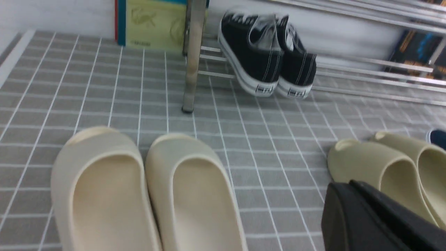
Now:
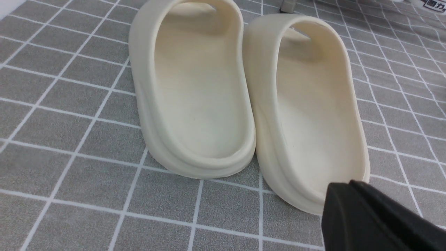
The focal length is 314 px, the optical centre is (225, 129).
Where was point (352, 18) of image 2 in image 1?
[244, 99]
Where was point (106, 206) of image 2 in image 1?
out of view
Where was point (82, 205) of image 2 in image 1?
out of view
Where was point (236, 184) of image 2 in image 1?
out of view
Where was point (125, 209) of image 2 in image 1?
out of view
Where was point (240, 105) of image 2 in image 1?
[148, 240]
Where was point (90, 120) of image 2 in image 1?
out of view
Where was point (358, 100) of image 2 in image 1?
[248, 189]
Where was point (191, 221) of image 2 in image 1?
out of view
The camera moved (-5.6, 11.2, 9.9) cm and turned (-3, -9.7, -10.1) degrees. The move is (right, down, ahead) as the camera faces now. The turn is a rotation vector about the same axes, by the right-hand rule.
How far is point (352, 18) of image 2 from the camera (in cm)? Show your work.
Same point in image 1: (244, 99)
Lens distortion: small
With the camera's turn undone = (244, 99) rotated by (3, 9.7, 10.1) degrees = (305, 90)
Parallax in y = 90 − 18 = 72 px
Pixels from centre = 90 − 129 = -39 px
Depth = (focal length × move down − pixels from centre × move ahead) / parallax = (314 × 11.2 − (-39) × 9.9) / 72 = (3516.8 − (-386.1)) / 72 = 3902.9 / 72 = 54.2 cm
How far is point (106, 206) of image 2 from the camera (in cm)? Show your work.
Same point in image 1: out of view, so can't triangulate
Estimated depth ≈ 20.7 cm
